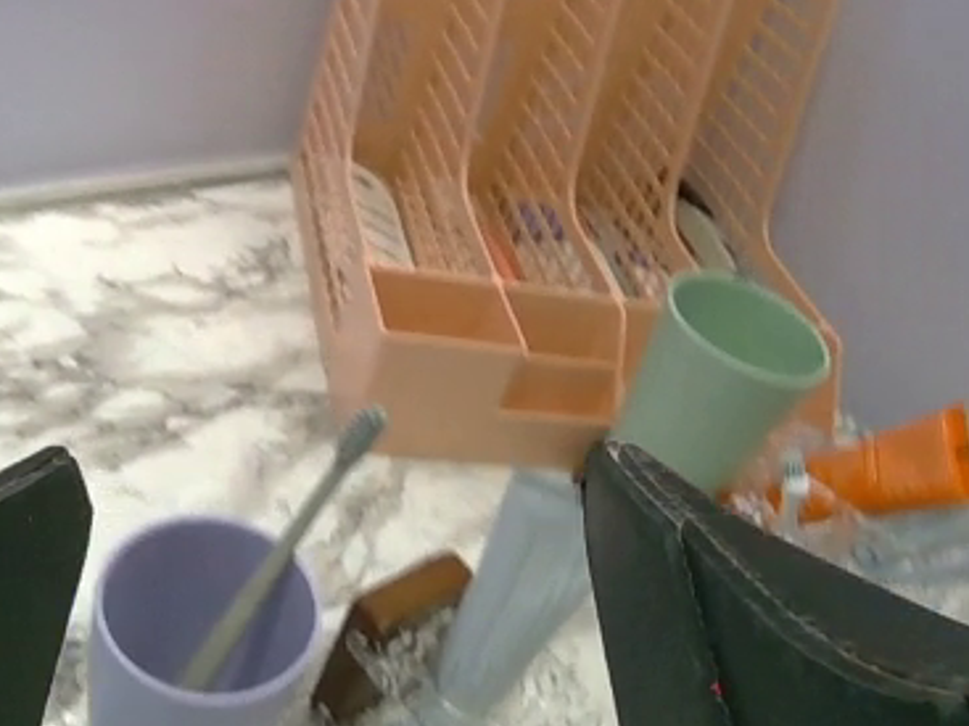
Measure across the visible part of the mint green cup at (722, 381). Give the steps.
Physical span ~ 7.4 cm
Edges: (649, 338), (782, 418)
Apparent span = sqrt((782 - 649)**2 + (418 - 338)**2) = 155 px
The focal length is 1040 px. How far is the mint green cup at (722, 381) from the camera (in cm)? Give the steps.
Distance from the camera = focal length * physical span / apparent span = 1040 * 7.4 / 155 = 49.7 cm
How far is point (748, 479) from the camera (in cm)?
52.6
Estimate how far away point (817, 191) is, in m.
0.811
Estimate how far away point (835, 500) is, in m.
0.503
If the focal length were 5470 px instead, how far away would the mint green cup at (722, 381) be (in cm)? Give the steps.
Distance from the camera = focal length * physical span / apparent span = 5470 * 7.4 / 155 = 261.1 cm
